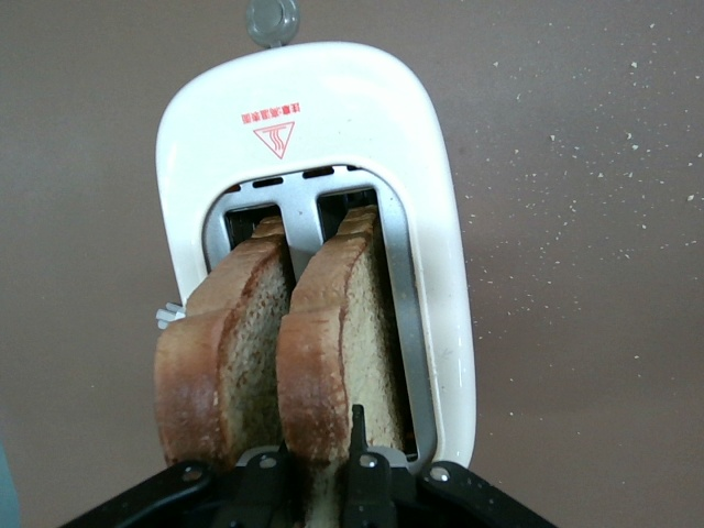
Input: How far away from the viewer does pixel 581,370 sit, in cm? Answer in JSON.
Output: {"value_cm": 34.5}
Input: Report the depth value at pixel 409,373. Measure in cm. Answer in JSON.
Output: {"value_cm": 18.9}
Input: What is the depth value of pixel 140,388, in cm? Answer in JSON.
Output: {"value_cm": 38.7}
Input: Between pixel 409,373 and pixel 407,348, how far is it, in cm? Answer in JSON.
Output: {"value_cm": 1.2}
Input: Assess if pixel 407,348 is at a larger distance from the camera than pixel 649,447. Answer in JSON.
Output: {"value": false}
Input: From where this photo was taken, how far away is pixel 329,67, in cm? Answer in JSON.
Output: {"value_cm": 16.5}
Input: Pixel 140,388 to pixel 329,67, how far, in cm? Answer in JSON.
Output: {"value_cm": 34.6}
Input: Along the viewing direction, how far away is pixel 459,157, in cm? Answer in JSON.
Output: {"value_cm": 31.9}
